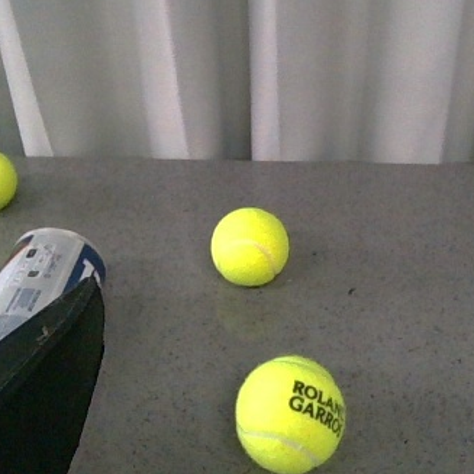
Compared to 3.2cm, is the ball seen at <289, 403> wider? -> Yes.
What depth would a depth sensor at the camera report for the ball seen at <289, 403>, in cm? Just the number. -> 33.6
